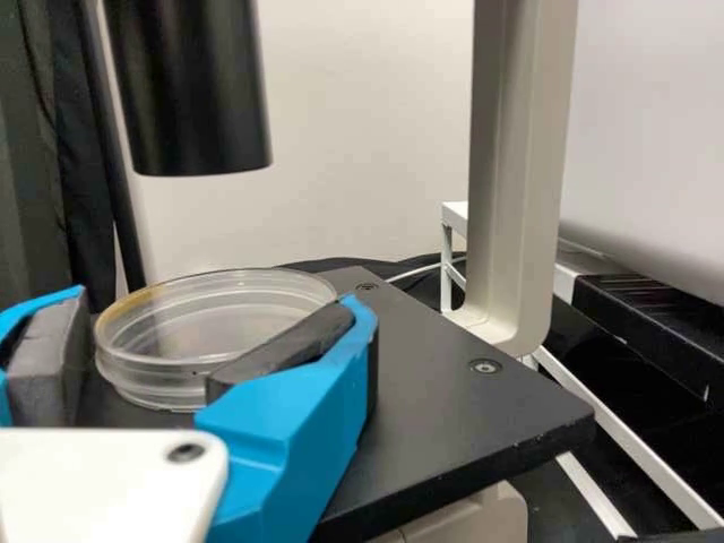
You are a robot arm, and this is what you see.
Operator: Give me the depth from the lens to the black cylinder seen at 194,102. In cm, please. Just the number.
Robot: 14.5
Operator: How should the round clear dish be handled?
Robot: Grip it gently by its sides and keep it level.
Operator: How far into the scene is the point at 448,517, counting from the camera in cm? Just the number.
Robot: 20.0
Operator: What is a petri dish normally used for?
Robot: It is used to hold or grow samples such as cell or bacteria cultures.
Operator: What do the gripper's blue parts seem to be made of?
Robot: Hard plastic
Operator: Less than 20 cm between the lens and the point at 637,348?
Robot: no
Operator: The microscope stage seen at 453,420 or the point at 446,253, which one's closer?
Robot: microscope stage seen at 453,420
